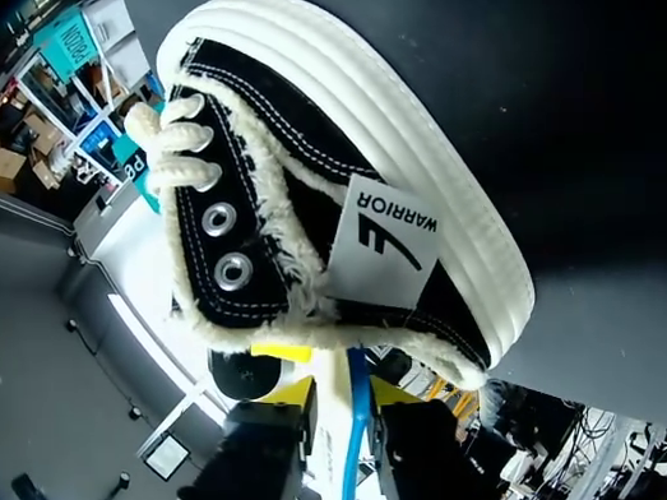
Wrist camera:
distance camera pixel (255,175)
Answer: 0.085 m or so.
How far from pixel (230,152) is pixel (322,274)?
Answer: Around 0.055 m, point to point.
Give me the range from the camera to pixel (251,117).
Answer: About 0.083 m.
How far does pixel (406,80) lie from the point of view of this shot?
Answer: Depth: 0.082 m.
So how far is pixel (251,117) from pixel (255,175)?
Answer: They're about 0.022 m apart.
